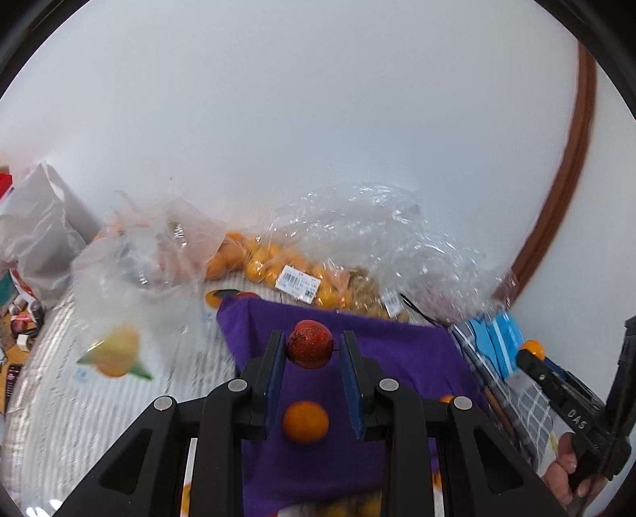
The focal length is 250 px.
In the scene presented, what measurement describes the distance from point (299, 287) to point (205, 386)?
191 mm

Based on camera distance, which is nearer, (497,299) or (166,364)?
(166,364)

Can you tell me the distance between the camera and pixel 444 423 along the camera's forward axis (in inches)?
2.34

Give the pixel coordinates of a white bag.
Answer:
(30, 233)

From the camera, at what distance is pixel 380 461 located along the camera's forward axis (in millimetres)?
181

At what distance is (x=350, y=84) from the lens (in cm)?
31.0

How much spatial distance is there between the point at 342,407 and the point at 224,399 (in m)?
0.207

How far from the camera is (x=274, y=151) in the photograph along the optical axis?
35.1cm

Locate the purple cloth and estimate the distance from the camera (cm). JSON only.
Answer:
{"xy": [397, 350], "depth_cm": 32.9}

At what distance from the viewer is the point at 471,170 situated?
41.5 centimetres

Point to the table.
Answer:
(58, 378)

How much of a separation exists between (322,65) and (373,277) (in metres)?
0.352

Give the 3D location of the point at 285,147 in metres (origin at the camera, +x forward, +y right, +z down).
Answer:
(0.351, -0.048, -0.170)

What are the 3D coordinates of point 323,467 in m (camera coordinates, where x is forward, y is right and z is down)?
(0.164, 0.007, 0.187)

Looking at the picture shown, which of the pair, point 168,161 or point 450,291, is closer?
point 168,161

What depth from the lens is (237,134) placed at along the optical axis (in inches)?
12.84

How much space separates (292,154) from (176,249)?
0.796ft

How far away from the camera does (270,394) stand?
0.073m

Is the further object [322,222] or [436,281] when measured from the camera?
[436,281]

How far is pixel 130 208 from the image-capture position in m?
0.165

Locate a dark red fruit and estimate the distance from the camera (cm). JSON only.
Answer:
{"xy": [310, 344], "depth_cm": 10.6}

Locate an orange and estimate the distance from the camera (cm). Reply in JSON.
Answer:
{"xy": [305, 421], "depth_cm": 17.6}
